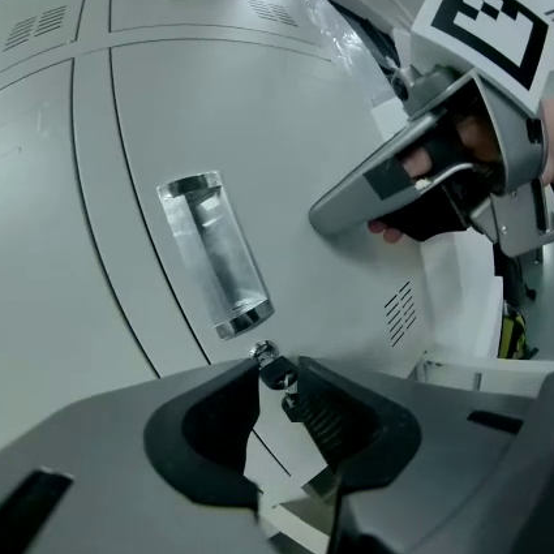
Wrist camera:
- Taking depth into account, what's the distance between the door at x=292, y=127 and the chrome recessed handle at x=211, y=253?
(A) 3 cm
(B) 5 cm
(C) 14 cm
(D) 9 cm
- (C) 14 cm
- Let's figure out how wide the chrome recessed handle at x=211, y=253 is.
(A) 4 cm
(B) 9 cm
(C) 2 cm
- (A) 4 cm
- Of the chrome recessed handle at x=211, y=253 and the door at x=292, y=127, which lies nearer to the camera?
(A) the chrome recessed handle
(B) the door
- (A) the chrome recessed handle
